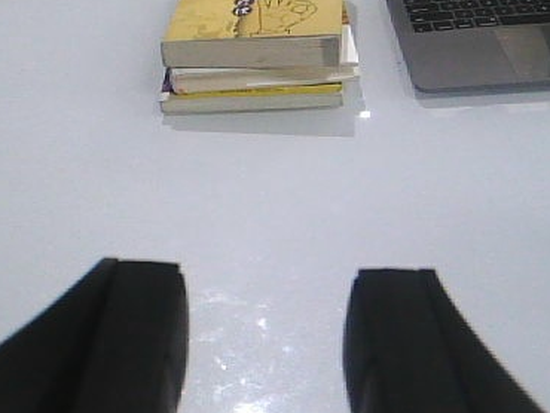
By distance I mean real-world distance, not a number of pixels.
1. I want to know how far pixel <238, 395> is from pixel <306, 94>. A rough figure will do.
Just about 271 mm.
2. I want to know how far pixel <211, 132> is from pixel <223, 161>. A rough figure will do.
Just about 39 mm.
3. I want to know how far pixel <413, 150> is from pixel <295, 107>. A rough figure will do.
Just about 108 mm.
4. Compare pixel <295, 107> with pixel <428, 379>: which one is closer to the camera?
Looks like pixel <428, 379>.
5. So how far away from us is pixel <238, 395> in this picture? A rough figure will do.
Close to 412 mm.
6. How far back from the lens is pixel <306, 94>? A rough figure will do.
Estimated at 594 mm.
